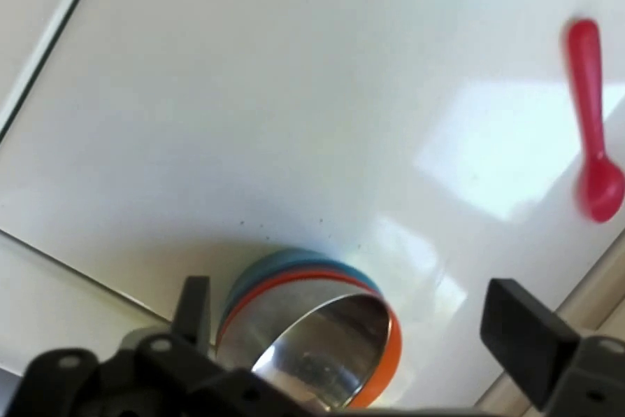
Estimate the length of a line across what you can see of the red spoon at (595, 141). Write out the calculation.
Physical size ~ 15.5 cm
Edges: (586, 18), (602, 222)
Size in pixels = sqrt((602 - 586)**2 + (222 - 18)**2) = 205 px
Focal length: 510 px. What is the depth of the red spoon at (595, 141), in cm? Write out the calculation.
Depth = focal length * physical size / size in pixels = 510 * 15.5 / 205 = 38.6 cm
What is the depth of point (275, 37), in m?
0.318
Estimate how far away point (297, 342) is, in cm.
34.1
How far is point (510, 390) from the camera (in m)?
0.452
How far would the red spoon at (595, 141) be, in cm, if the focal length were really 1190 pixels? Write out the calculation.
Depth = focal length * physical size / size in pixels = 1190 * 15.5 / 205 = 90.0 cm
